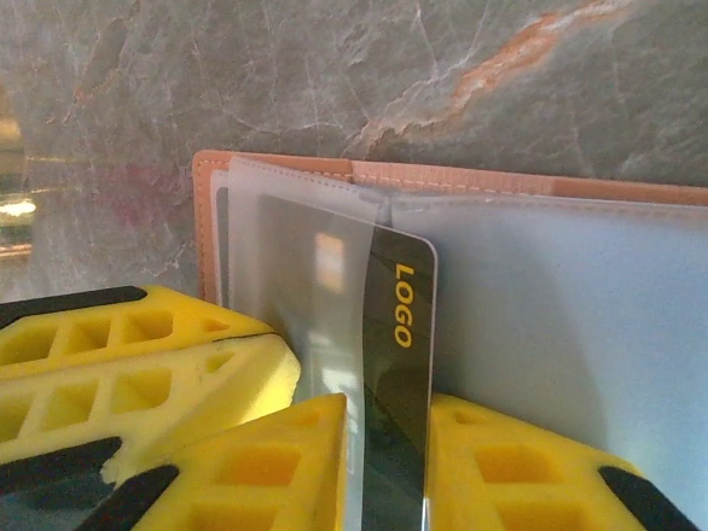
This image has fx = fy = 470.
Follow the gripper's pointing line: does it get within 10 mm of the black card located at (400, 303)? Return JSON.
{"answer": false}
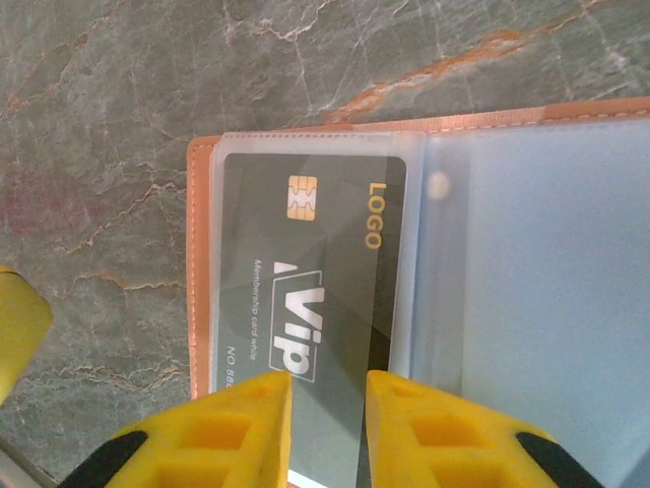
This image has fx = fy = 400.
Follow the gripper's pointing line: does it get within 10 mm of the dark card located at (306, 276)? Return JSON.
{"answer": false}
